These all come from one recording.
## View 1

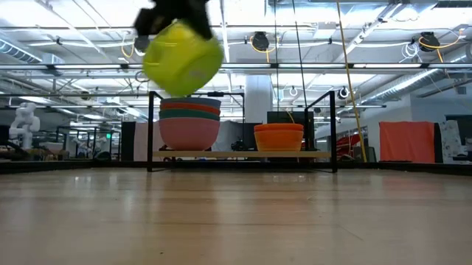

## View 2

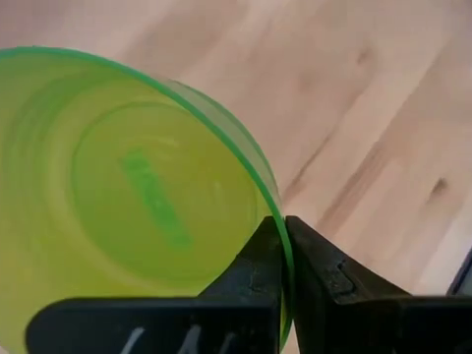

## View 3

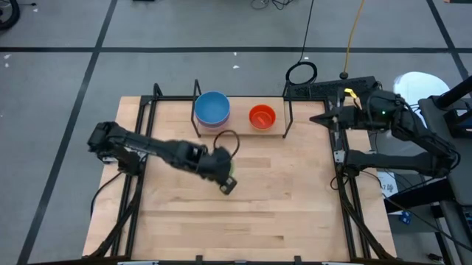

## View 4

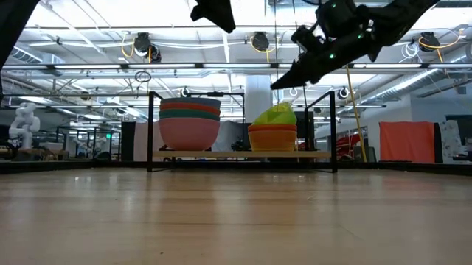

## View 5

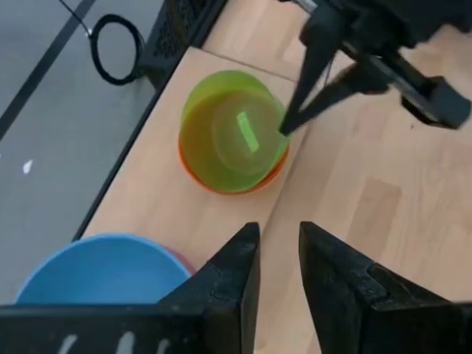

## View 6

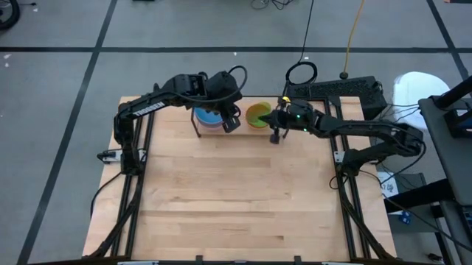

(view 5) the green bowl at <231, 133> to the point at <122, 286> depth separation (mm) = 70
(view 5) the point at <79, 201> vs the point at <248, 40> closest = point at <248, 40>
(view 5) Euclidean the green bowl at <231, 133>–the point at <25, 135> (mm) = 1474
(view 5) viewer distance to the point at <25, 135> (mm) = 1484
